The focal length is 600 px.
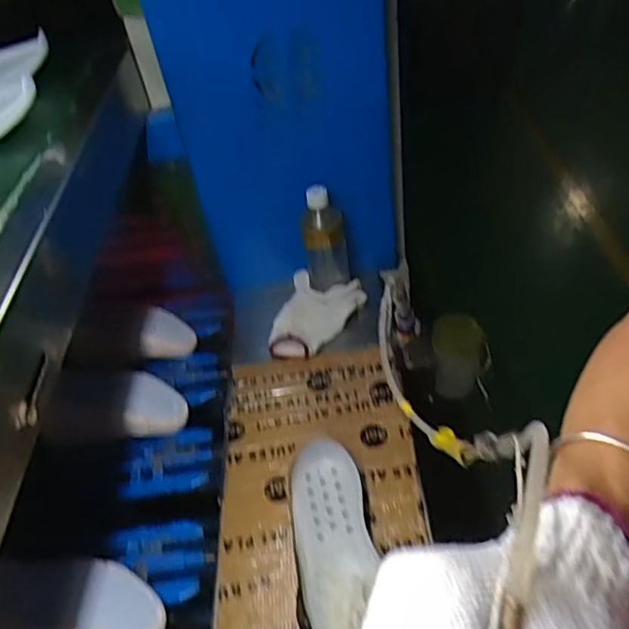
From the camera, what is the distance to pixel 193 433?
808 millimetres

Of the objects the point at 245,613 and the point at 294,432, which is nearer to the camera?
the point at 245,613

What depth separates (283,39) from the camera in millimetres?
601

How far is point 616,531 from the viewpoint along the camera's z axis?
0.245 m

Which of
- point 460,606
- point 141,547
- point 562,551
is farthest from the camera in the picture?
point 141,547

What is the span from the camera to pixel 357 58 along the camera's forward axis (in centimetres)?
74.3

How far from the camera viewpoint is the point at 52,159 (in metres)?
0.599

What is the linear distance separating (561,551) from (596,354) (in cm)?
17.4

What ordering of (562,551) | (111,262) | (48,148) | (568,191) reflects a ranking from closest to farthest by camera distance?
1. (562,551)
2. (48,148)
3. (111,262)
4. (568,191)

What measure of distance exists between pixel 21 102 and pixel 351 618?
56.3cm

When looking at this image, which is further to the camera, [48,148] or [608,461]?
[48,148]

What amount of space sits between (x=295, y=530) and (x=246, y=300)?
1.410 feet

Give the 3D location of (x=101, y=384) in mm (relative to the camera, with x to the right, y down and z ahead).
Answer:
(-288, 95, 807)

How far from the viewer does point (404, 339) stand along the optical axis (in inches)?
32.80

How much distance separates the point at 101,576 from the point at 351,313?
17.59 inches

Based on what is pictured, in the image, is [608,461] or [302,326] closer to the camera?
[608,461]

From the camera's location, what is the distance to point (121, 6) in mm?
654

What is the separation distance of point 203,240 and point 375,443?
0.479 meters

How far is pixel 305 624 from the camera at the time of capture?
21.97 inches

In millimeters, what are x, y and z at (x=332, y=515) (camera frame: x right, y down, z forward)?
(19, 217, 644)

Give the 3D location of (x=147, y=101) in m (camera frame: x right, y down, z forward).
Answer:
(-0.210, -0.268, 0.752)

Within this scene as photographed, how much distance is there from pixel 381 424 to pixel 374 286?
0.221 m

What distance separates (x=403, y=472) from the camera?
27.10 inches
